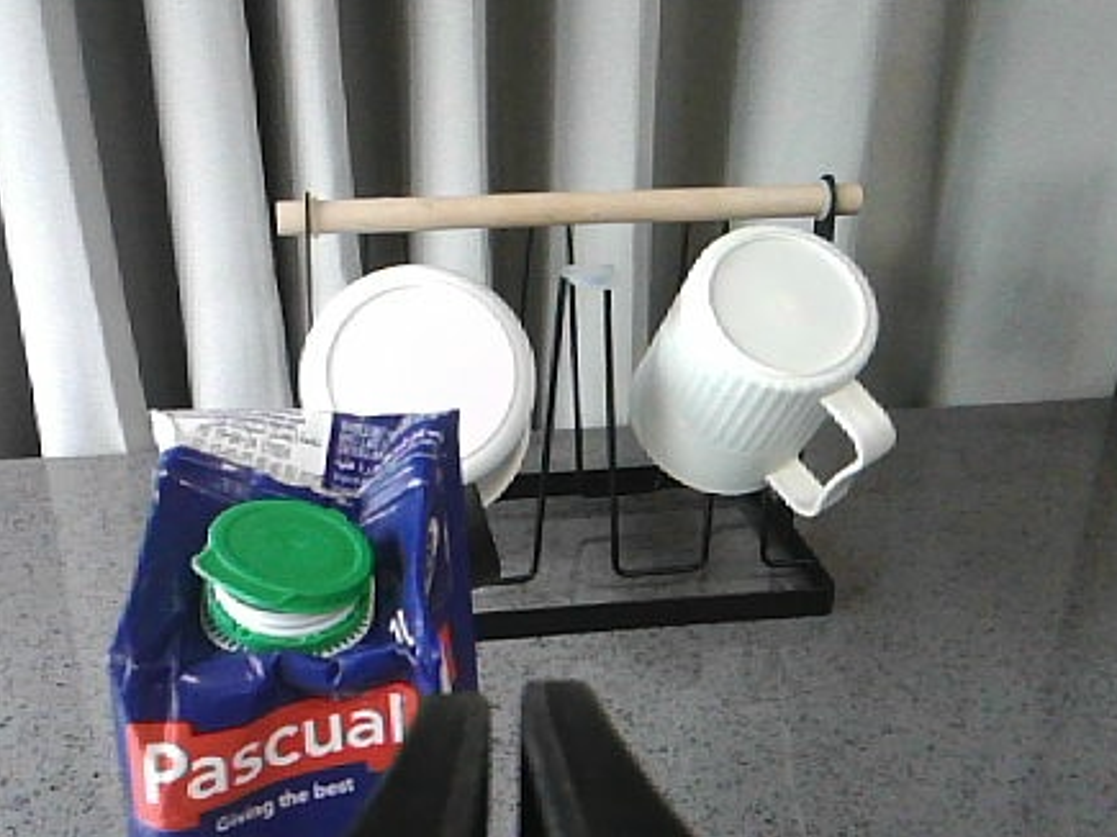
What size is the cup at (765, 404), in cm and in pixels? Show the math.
Real span ≈ 11.4 cm
Edges: (719, 491), (846, 256)
Apparent span = sqrt((846 - 719)^2 + (491 - 256)^2) = 267 px
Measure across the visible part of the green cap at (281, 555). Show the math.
Real span ≈ 3.2 cm
Edges: (199, 555), (373, 555)
Apparent span = 373 - 199 = 174 px
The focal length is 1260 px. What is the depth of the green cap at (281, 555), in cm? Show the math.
Depth = focal length * real span / apparent span = 1260 * 3.2 / 174 = 23.2 cm
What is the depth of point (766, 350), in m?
0.481
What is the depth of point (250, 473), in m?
0.253
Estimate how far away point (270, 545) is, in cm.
23.0
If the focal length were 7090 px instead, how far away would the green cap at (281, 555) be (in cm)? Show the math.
Depth = focal length * real span / apparent span = 7090 * 3.2 / 174 = 130.4 cm
